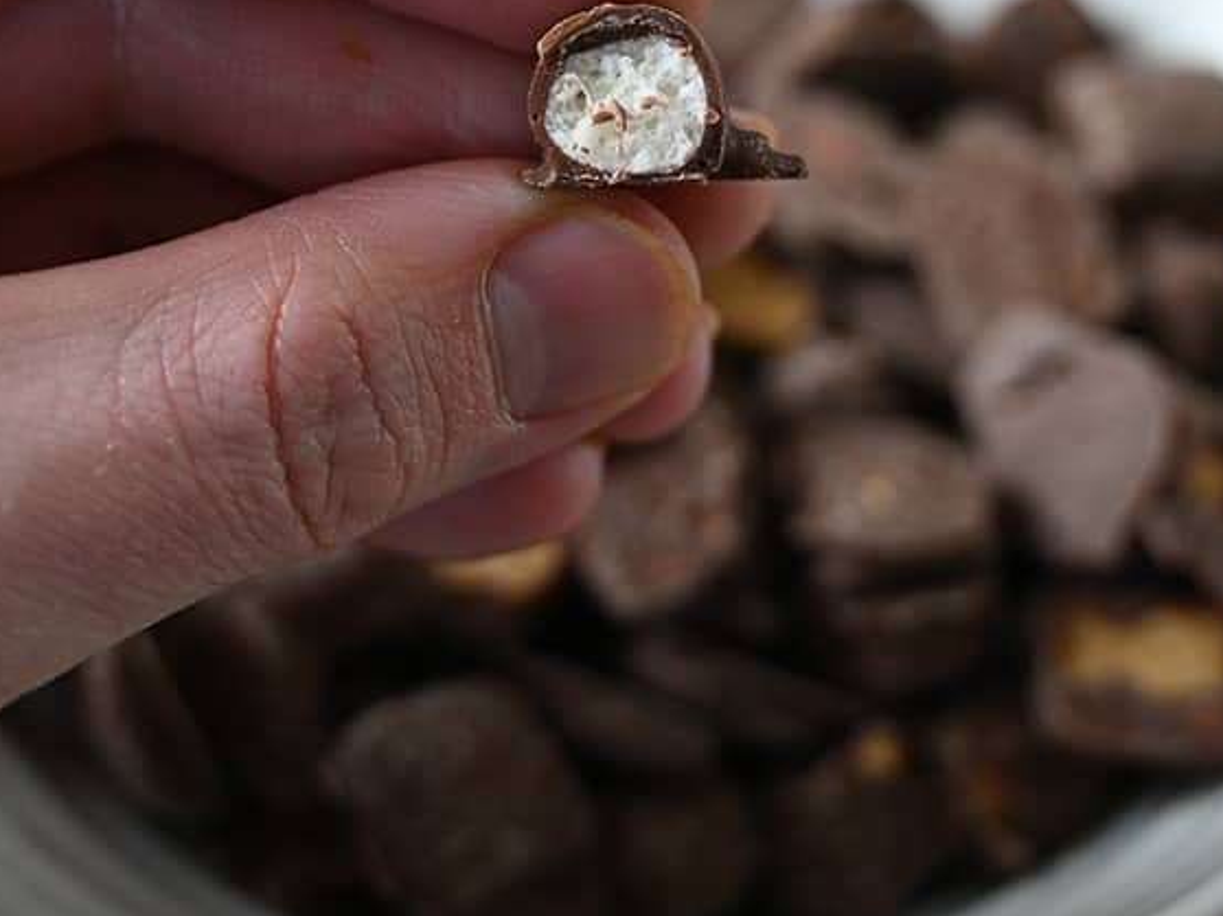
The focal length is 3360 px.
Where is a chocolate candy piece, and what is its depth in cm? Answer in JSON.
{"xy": [636, 104], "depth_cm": 23.4}
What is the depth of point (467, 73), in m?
0.258
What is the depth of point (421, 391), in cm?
22.2
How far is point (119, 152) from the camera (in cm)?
27.2
